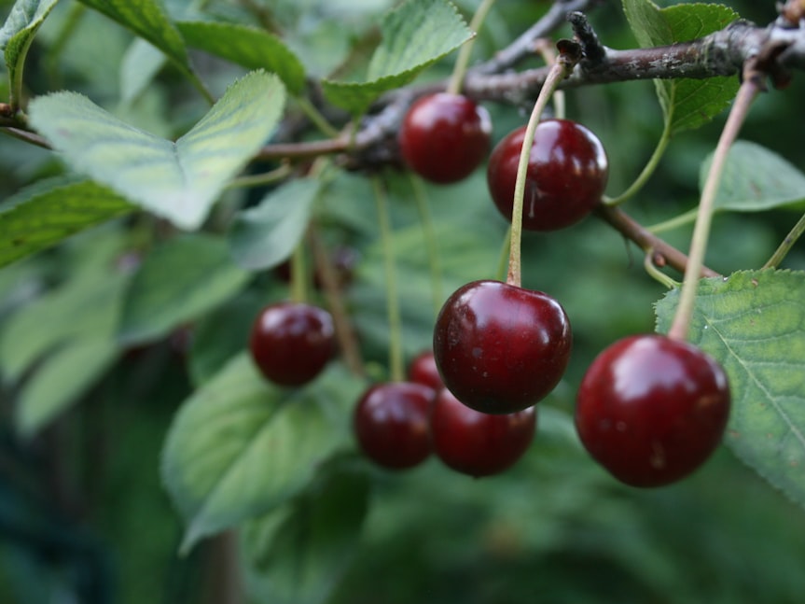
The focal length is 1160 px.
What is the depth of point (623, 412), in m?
0.15
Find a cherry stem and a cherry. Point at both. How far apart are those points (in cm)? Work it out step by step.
Cherry stem: at (709, 203), depth ≈ 15.1 cm
Cherry: at (653, 408), depth ≈ 14.7 cm
Gap across the image ≈ 2.8 cm
Depth gap = 15.1 − 14.7 = 0.4 cm
Straight-line distance = √(gap across the image² + depth gap²) = √(2.8² + 0.4²) = 2.8 cm
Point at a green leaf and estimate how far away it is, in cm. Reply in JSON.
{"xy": [795, 391], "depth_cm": 16.8}
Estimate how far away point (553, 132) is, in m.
0.19
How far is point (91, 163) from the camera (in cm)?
14.0
